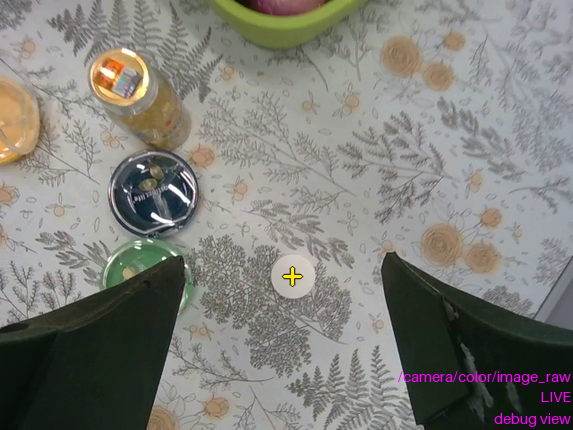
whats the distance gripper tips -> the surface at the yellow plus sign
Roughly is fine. approximately 16 centimeters
